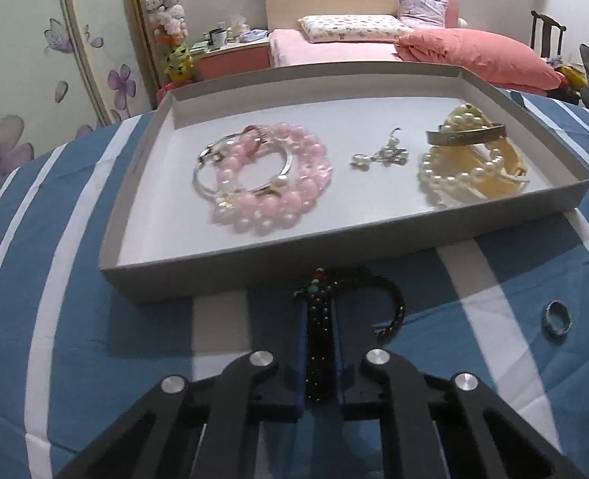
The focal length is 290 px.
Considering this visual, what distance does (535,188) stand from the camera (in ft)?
0.53

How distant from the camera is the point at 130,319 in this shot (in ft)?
0.43

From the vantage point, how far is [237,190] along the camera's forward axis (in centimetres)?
17.7

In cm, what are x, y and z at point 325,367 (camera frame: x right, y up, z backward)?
(1.1, -5.1, -10.6)

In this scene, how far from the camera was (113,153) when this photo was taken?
0.786 ft

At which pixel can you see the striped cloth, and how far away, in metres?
(86,349), 0.120 metres

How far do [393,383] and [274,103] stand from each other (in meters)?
0.25

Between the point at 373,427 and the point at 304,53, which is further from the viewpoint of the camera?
the point at 304,53

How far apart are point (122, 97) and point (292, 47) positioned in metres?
0.99

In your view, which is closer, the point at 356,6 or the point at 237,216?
the point at 237,216

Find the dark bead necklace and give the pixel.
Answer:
[320, 349]

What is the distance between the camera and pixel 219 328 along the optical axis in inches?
4.97

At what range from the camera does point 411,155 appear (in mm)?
191

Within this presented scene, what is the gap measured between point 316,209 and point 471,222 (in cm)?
8.6

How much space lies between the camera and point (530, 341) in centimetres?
10.1

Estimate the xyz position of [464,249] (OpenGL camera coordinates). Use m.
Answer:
(0.093, -0.006, -0.138)

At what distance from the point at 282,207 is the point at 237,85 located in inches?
6.25

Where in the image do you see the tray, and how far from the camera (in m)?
[343, 255], 0.127 m

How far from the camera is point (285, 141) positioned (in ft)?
0.66

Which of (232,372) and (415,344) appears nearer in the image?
(232,372)
